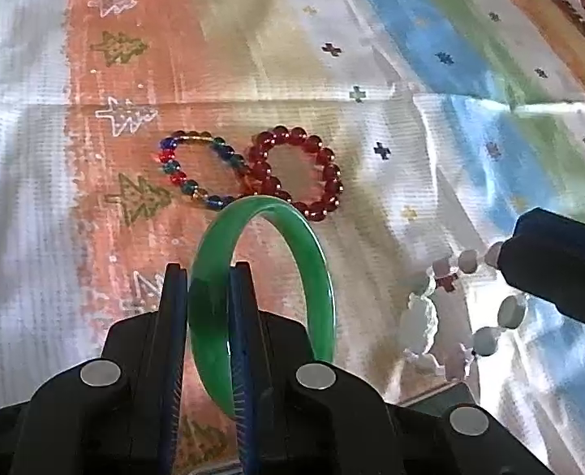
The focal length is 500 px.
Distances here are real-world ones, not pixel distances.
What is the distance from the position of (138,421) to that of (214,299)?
0.162 feet

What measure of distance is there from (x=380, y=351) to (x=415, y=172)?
155 mm

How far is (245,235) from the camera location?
311 millimetres

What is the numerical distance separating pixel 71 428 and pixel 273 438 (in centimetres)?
3.1

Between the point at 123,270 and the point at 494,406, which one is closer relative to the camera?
the point at 123,270

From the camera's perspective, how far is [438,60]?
485 millimetres

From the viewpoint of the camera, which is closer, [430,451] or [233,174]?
[430,451]

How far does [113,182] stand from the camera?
293 mm

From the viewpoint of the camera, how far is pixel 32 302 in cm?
23.5

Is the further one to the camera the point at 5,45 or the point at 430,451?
the point at 5,45

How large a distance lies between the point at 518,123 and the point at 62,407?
1.697ft

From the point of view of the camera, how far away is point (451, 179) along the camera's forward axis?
0.401 meters

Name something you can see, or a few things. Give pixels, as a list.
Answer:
- green bangle (311, 274)
- pale bead bracelet (449, 314)

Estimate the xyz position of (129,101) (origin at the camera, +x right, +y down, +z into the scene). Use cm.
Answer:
(-11.4, -9.4, 32.7)

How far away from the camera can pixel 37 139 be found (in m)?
0.284

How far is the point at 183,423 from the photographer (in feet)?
0.788

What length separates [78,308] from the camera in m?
0.244

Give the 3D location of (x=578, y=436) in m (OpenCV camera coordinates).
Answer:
(0.218, 0.154, 0.309)
